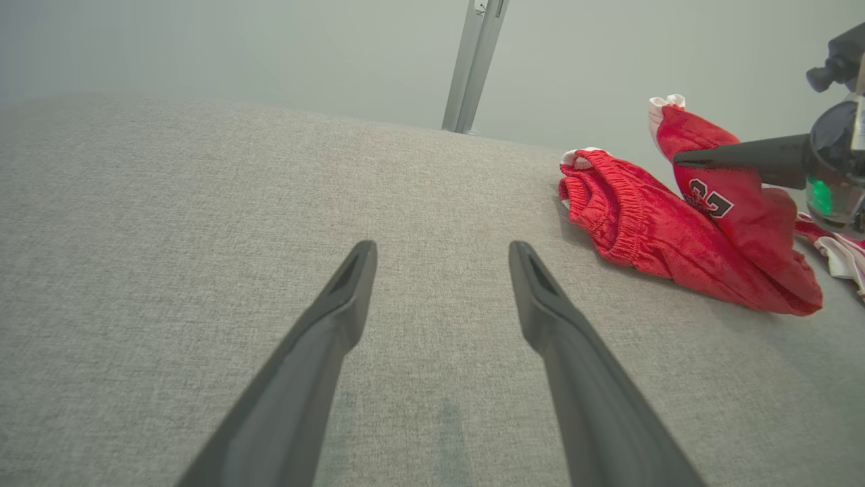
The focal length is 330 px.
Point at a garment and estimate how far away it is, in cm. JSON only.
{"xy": [653, 234], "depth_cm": 23.0}
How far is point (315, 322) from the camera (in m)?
0.073
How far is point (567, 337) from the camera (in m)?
0.072
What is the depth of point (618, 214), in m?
0.239
